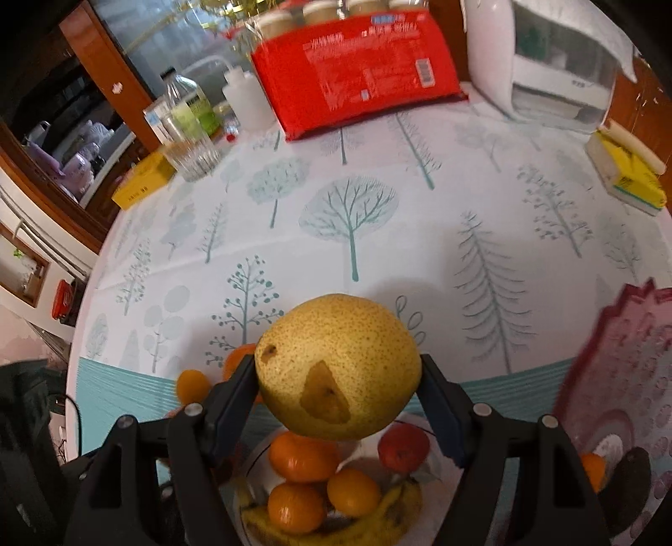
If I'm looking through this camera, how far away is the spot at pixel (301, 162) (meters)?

0.299 m.

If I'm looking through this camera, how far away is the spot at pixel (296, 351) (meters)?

0.092 m.

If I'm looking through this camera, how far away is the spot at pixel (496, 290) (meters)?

0.177 m.

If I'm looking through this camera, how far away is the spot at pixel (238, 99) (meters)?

0.318 m.

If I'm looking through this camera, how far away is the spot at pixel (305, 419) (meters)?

0.091 m.

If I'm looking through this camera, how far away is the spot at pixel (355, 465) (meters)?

0.150 m.

